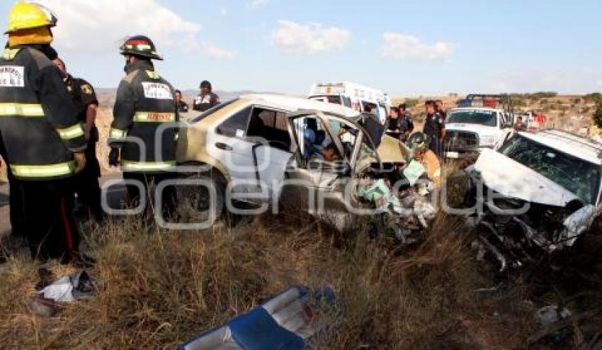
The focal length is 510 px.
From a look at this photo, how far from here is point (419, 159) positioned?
5.92 metres

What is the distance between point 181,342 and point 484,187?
437 centimetres

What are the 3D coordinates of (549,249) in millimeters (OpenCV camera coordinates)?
(2409, 725, 4926)

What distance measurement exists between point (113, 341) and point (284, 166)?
8.76 ft

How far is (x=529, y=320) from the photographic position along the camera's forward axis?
12.9 ft

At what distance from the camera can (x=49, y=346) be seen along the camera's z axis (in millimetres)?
2717

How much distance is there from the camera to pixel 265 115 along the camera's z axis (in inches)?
220

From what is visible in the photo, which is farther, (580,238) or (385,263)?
(580,238)

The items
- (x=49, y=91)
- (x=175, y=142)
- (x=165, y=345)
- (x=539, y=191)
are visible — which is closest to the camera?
(x=165, y=345)

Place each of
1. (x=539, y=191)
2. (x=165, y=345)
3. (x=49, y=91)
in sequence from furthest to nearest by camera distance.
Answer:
(x=539, y=191)
(x=49, y=91)
(x=165, y=345)

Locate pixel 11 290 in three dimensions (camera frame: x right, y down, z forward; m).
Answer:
(-1.87, 0.75, 3.27)

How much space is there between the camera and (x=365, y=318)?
3.03 meters

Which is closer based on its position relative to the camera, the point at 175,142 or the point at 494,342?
the point at 494,342

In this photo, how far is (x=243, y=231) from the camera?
13.6 feet

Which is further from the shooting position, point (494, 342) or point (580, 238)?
point (580, 238)

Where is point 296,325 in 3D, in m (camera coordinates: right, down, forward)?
(-0.03, 0.86, 2.91)

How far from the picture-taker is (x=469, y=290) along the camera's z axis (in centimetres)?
423

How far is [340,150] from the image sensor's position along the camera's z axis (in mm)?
4980

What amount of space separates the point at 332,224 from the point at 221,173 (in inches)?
54.3

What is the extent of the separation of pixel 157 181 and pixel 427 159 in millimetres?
3111

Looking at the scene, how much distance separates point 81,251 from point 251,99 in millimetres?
2551

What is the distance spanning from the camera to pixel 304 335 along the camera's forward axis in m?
2.83

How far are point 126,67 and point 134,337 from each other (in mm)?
2505
